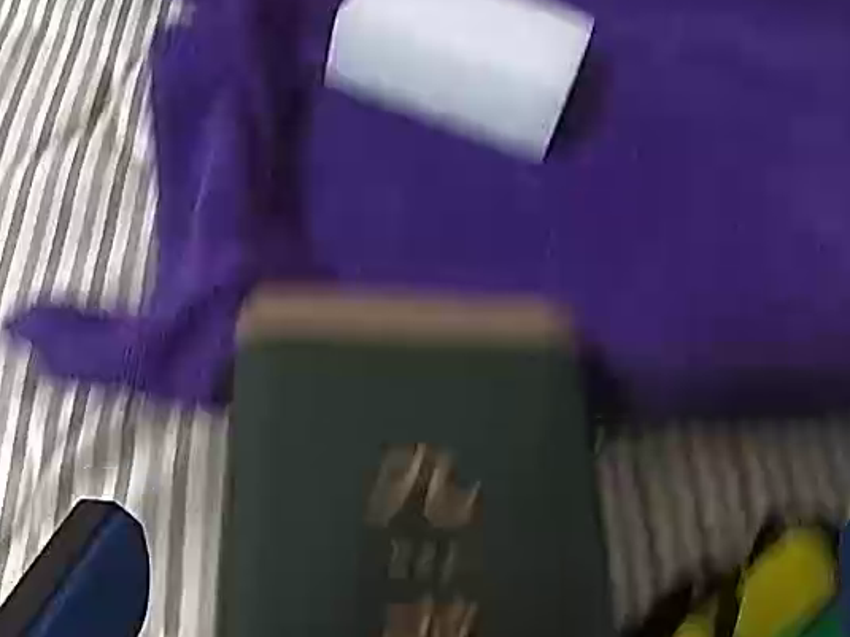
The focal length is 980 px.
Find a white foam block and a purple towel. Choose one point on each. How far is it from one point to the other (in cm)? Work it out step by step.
White foam block: at (450, 46), depth ≈ 31.7 cm
Purple towel: at (760, 232), depth ≈ 33.0 cm
Difference across the image ≈ 12.2 cm
Depth difference = 33.0 - 31.7 = 1.3 cm
Distance = √(difference across the image² + depth difference²) = √(12.2² + 1.3²) = 12.3 cm
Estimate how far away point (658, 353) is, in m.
0.26
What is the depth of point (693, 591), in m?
0.23
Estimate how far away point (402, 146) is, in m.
0.32
